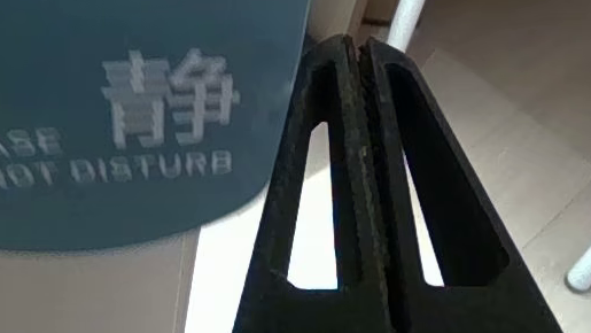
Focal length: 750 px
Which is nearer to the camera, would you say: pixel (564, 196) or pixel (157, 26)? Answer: It looks like pixel (157, 26) is nearer.
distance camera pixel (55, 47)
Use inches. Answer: Pixel (55, 47) sits about 5.0 inches away.
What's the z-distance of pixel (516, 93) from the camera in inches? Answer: I'd estimate 60.7 inches.
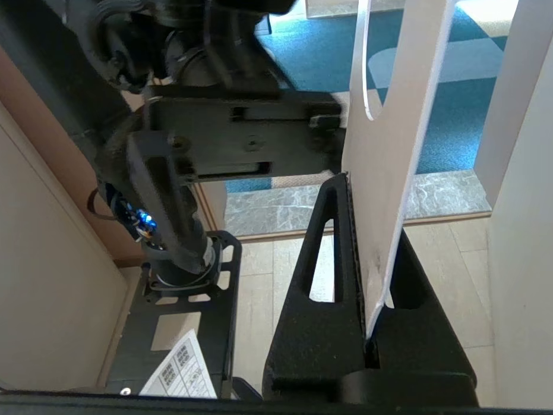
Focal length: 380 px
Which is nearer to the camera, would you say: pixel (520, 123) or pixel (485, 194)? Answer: It looks like pixel (520, 123) is nearer.
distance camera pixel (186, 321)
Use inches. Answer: Pixel (186, 321) sits about 20.0 inches away.
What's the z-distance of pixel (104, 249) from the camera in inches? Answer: I'd estimate 46.1 inches.
